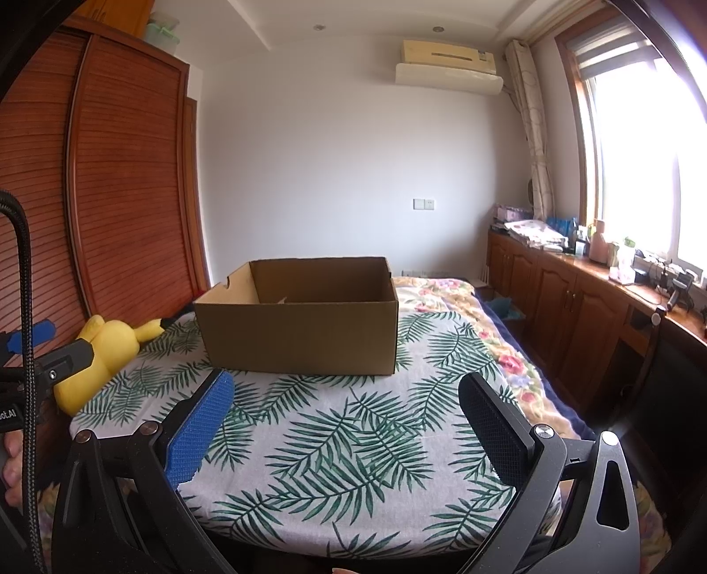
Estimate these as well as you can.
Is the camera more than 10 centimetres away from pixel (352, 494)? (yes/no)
yes
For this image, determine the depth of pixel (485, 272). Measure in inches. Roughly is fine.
approximately 86 inches
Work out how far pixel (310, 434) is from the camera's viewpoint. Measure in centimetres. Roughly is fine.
approximately 29 centimetres
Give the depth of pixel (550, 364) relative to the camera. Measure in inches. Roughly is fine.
approximately 48 inches
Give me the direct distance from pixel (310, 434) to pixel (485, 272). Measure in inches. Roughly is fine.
approximately 90 inches
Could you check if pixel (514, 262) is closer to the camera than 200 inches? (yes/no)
yes
